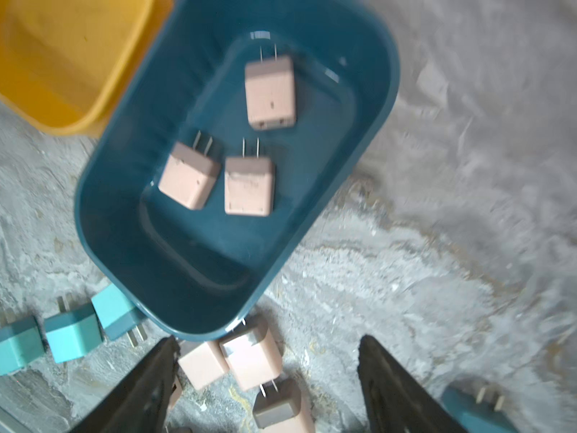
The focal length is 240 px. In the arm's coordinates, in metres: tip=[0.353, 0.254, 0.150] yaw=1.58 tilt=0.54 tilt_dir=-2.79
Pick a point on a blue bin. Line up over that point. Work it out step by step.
Blue bin: at (194, 265)
Spot straight below the gripper: (301, 278)
Gap right in the picture ≈ -0.108 m
Gap up in the picture ≈ 0.007 m
Picture right, in the arm's axes = (cos(yaw), sin(yaw)) = (cos(1.58), sin(1.58)) = (-0.009, 1.000)
Picture up, in the arm's axes = (-sin(yaw), cos(yaw)) = (-1.000, -0.009)
Move = gap right · picture right + gap up · picture up = -0.108 · (-0.009, 1.000) + 0.007 · (-1.000, -0.009) = (-0.006, -0.108) m
Target = tip + move = (0.353, 0.254) + (-0.006, -0.108) = (0.347, 0.146) m
Length of the move = √((-0.006)² + (-0.108)²) = 0.108 m
Already lined up (within 0.02 m)? 0.108 ≥ 0.02, so no
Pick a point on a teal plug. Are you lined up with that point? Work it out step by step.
Teal plug: at (71, 328)
Spot straight below the gripper: (301, 278)
Gap right in the picture ≈ -0.232 m
Gap up in the picture ≈ -0.054 m
Picture right, in the arm's axes = (cos(yaw), sin(yaw)) = (cos(1.58), sin(1.58)) = (-0.009, 1.000)
Picture up, in the arm's axes = (-sin(yaw), cos(yaw)) = (-1.000, -0.009)
Move = gap right · picture right + gap up · picture up = -0.232 · (-0.009, 1.000) + (-0.054) · (-1.000, -0.009) = (0.056, -0.232) m
Target = tip + move = (0.353, 0.254) + (0.056, -0.232) = (0.409, 0.022) m
Length of the move = √(0.056² + (-0.232)²) = 0.239 m
Lined up (within 0.02 m)? 0.239 ≥ 0.02, so no
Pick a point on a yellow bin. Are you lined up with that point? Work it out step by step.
Yellow bin: at (55, 55)
Spot straight below the gripper: (301, 278)
Gap right in the picture ≈ -0.284 m
Gap up in the picture ≈ 0.230 m
Picture right, in the arm's axes = (cos(yaw), sin(yaw)) = (cos(1.58), sin(1.58)) = (-0.009, 1.000)
Picture up, in the arm's axes = (-sin(yaw), cos(yaw)) = (-1.000, -0.009)
Move = gap right · picture right + gap up · picture up = -0.284 · (-0.009, 1.000) + 0.230 · (-1.000, -0.009) = (-0.227, -0.286) m
Target = tip + move = (0.353, 0.254) + (-0.227, -0.286) = (0.126, -0.032) m
Length of the move = √((-0.227)² + (-0.286)²) = 0.365 m
Lined up (within 0.02 m)? 0.365 ≥ 0.02, so no
